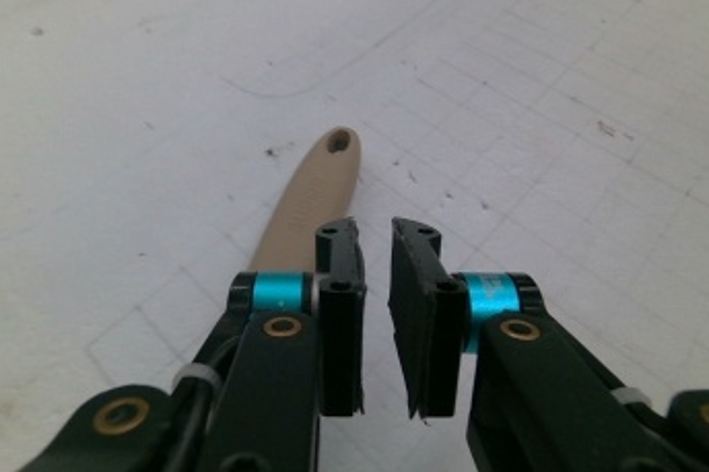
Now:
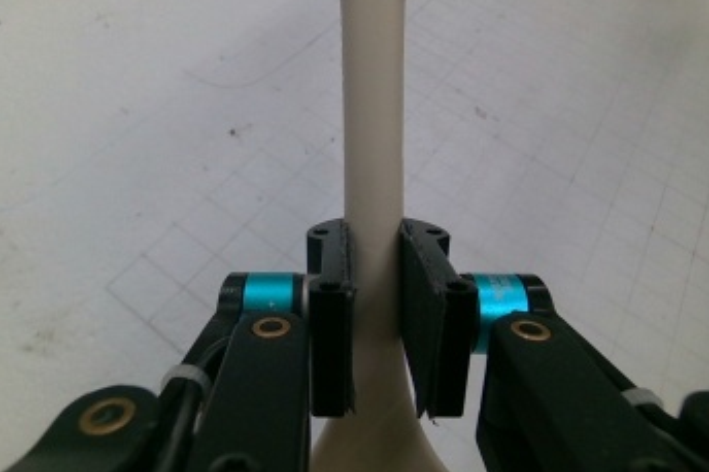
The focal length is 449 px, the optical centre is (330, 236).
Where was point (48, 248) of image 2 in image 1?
[32, 291]
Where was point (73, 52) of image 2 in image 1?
[107, 61]
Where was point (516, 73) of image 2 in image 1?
[659, 74]
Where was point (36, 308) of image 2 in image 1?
[1, 368]
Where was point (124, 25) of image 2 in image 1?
[167, 30]
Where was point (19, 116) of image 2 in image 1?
[37, 132]
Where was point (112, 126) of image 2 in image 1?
[132, 144]
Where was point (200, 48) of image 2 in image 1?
[247, 52]
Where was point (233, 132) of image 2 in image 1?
[271, 153]
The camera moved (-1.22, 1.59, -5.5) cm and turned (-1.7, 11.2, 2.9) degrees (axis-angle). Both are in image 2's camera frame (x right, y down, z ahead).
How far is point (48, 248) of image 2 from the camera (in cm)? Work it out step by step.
Match in image 1: (32, 291)
Lens distortion: small
With the camera's turn undone = (32, 291) rotated by (1.7, -11.2, -2.9) degrees = (-110, 306)
Parallax in x = -110 − 48 = -158 px
Pixels from centre = -110 − 330 = -440 px
Depth = (focal length × move right − pixels from centre × move ahead) ÷ parallax = (449 × (-1.22) − (-440) × (-5.5)) ÷ (-158) = (-547.78 − 2420) ÷ (-158) = -2967.78 ÷ (-158) = 18.8 cm
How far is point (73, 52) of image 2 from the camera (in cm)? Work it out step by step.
Match in image 1: (107, 61)
Lens distortion: small
With the camera's turn undone = (107, 61) rotated by (1.7, -11.2, -2.9) degrees = (-31, 36)
Parallax in x = -31 − 73 = -104 px
Pixels from centre = -31 − 330 = -361 px
Depth = (focal length × move right − pixels from centre × move ahead) ÷ parallax = (449 × (-1.22) − (-361) × (-5.5)) ÷ (-104) = (-547.78 − 1985.5) ÷ (-104) = -2533.28 ÷ (-104) = 24.4 cm
